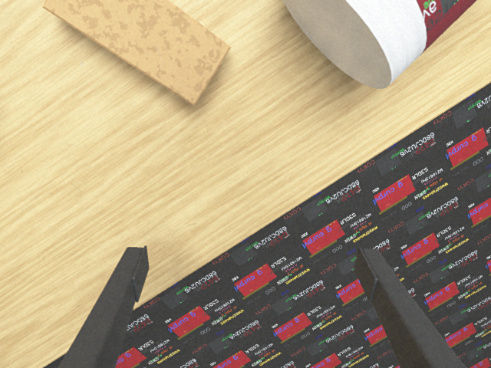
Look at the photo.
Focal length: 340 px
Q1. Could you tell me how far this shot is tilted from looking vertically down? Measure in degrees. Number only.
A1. 24

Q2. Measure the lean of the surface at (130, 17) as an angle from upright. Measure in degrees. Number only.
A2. 90

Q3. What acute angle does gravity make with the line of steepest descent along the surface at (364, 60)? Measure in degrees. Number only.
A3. 0

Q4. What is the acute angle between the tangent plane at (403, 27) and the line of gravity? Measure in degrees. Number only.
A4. 76

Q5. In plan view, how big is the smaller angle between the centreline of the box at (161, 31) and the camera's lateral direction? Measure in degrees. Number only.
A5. 35

